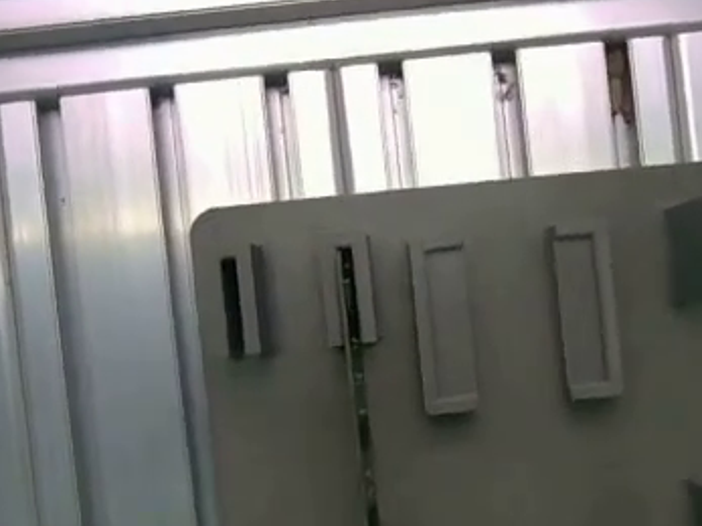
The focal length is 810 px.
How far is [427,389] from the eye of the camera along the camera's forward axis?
258 mm

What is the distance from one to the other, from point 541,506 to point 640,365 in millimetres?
59

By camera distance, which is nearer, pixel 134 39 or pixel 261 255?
pixel 261 255

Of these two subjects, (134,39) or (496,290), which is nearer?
(496,290)

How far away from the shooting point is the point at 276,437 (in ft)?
0.89

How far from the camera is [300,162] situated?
0.28 m

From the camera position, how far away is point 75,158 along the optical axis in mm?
286

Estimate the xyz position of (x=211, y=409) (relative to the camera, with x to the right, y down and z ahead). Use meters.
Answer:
(-0.047, 0.050, 0.272)

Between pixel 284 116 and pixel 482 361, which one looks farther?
pixel 284 116

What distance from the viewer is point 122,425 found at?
0.920 ft

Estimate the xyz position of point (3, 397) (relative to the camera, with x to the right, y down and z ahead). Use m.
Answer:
(-0.121, 0.047, 0.282)

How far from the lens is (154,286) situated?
28.2 centimetres

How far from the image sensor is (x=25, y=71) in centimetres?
28.7

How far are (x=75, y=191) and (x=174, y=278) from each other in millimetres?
46

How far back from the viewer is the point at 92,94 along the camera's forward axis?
0.29m

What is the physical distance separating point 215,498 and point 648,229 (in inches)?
6.90

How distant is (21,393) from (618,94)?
235 millimetres

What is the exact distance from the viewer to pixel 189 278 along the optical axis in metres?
0.28

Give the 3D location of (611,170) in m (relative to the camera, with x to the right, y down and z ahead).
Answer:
(0.089, -0.031, 0.271)

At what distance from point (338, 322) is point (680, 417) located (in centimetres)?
12.2

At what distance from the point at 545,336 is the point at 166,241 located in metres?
0.14
